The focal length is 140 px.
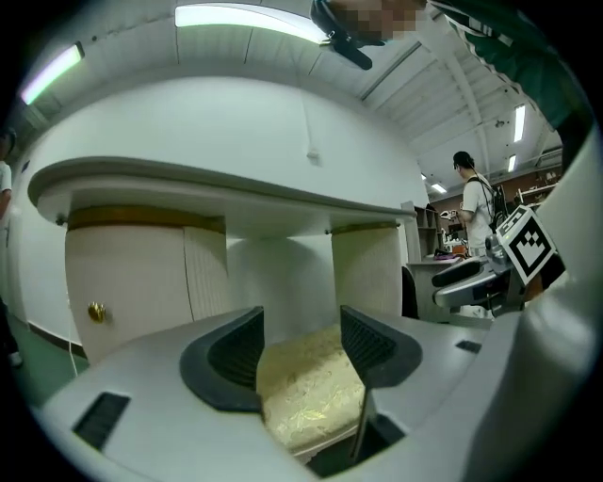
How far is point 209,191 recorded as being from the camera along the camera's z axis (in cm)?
14.8

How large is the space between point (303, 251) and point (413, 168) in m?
2.083

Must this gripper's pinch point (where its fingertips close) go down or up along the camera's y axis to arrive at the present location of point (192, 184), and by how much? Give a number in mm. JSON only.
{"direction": "up", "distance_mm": 116}

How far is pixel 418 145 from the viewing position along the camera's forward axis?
218.3cm

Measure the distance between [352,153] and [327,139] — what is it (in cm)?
26.0

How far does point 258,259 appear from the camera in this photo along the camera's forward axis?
687 mm

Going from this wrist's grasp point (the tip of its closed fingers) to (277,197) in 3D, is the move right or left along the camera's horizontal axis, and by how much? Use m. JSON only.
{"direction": "left", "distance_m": 0.045}

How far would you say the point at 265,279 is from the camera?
0.687 metres

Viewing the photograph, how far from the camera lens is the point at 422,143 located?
211.1 cm

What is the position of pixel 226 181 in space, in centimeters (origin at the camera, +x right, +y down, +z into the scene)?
(-9.2, -7.0, 15.3)

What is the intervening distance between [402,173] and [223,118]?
187.8 centimetres

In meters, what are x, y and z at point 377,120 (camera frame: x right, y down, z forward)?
(0.987, -1.573, 1.423)

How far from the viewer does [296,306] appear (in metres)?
0.725

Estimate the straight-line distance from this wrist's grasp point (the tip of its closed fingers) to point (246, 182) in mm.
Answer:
158

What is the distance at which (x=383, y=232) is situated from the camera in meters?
0.440

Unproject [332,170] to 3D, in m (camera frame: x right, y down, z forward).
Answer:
(0.215, -0.496, 0.968)

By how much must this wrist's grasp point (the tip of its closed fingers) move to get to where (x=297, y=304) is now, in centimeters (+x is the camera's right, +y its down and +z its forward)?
(-3.7, 30.5, 61.8)

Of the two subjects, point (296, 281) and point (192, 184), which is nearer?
point (192, 184)

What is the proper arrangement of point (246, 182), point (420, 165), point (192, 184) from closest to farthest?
point (192, 184) < point (246, 182) < point (420, 165)

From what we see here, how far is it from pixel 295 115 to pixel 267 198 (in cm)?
116.7

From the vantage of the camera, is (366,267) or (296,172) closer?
(366,267)

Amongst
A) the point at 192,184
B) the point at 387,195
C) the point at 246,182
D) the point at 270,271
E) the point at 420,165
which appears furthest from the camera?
the point at 420,165

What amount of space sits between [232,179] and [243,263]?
22.56 inches

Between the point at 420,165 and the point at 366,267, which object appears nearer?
the point at 366,267

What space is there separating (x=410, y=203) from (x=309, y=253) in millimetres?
1177

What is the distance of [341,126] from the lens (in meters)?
1.097

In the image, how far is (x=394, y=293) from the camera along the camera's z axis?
44.2cm
